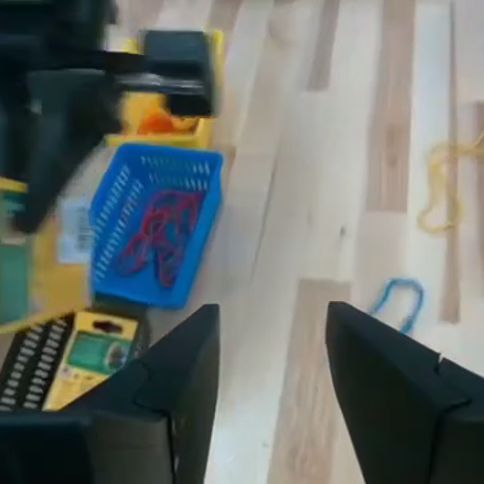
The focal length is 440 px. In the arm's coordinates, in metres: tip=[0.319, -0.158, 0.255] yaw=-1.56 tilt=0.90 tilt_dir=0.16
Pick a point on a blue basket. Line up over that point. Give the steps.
Blue basket: pixel (148, 227)
Going straight down, the gripper lands at: (317, 445)
Error right in the image: about -0.152 m
Error up in the image: about 0.207 m
Image right, in the arm's axes = (cos(yaw), sin(yaw)) = (cos(-1.56), sin(-1.56)) = (0.011, -1.000)
Image up, in the arm's axes = (-sin(yaw), cos(yaw)) = (1.000, 0.011)
Move = error right * image right + error up * image up = -0.152 * (0.011, -1.000) + 0.207 * (1.000, 0.011) = (0.205, 0.154) m
New position = tip + move = (0.319, -0.158) + (0.205, 0.154) = (0.524, -0.004) m
Length of the move = sqrt(0.205^2 + 0.154^2) = 0.256 m
Lined up before the move (within 0.02 m)? 0.256 >= 0.02, so no
